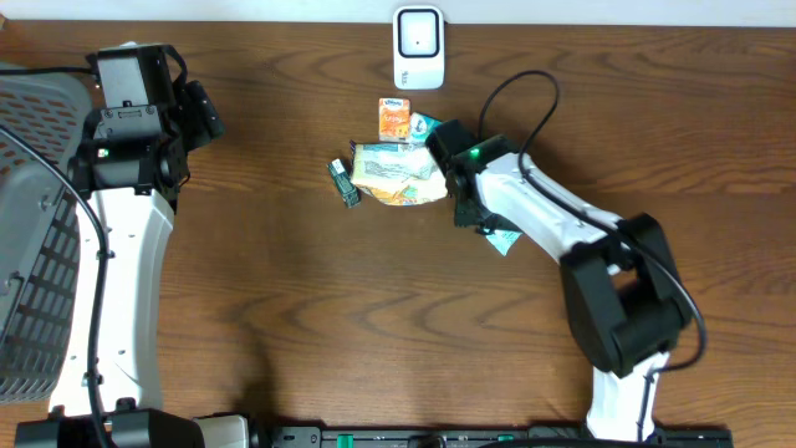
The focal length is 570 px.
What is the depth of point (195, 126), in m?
0.655
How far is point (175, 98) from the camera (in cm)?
63.8
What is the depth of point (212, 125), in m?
0.680
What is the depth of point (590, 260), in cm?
48.4
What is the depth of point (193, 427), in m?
0.468
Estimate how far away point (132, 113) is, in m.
0.517
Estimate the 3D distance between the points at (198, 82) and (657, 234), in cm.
52.0
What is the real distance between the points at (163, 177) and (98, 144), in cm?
5.9
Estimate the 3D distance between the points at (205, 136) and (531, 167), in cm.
37.4
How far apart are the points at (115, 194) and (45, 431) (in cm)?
18.2
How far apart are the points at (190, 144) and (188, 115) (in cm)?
3.5
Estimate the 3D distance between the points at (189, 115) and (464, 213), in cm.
40.3
